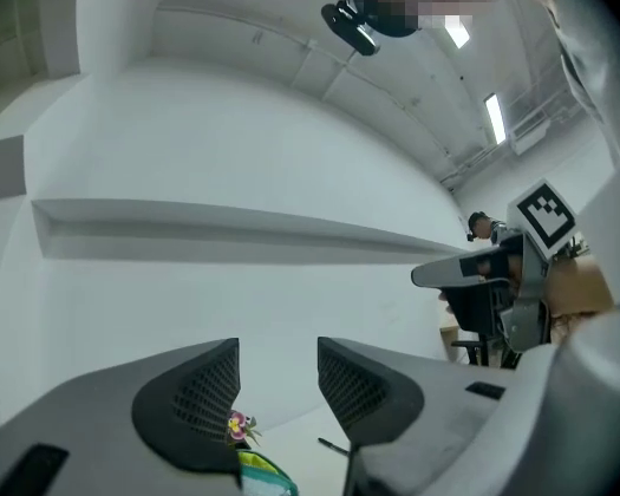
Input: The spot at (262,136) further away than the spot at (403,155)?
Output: no
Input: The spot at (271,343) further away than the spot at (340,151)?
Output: no
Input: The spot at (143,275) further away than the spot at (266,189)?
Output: no
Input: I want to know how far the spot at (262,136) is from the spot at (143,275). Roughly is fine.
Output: approximately 33 inches
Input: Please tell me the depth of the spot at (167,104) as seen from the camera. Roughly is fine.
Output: approximately 23 inches
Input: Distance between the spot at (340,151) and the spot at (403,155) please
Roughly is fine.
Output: approximately 71 inches
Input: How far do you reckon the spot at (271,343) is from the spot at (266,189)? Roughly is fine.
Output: approximately 23 inches
